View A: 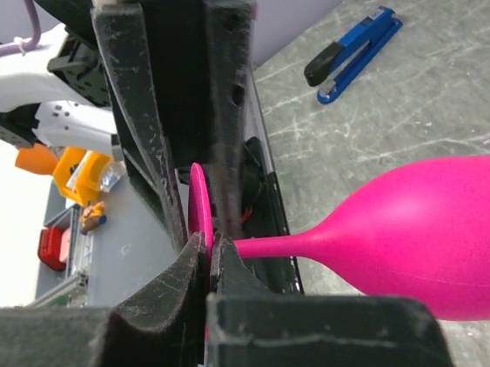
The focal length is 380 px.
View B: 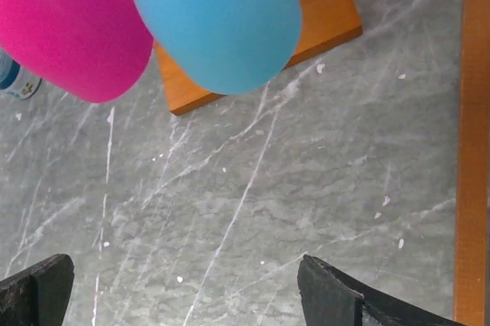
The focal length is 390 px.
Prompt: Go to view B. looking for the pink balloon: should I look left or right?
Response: left

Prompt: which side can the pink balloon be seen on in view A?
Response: right

